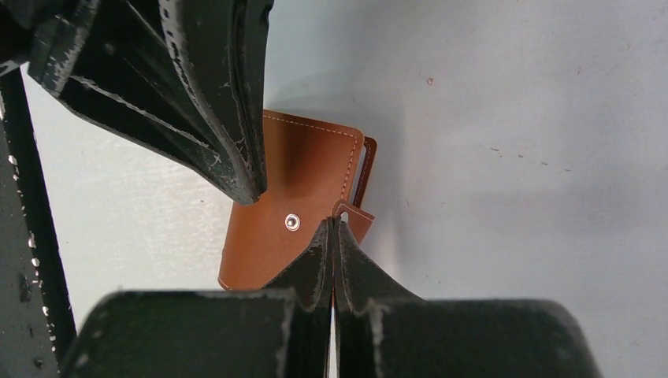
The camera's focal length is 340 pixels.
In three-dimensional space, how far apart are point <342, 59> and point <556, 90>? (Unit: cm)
13 cm
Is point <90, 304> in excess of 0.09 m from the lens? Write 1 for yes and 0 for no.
1
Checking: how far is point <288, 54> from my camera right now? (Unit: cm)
20 cm
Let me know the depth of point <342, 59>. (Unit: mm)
200 mm
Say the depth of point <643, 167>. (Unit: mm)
203 mm
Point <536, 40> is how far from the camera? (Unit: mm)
196 mm
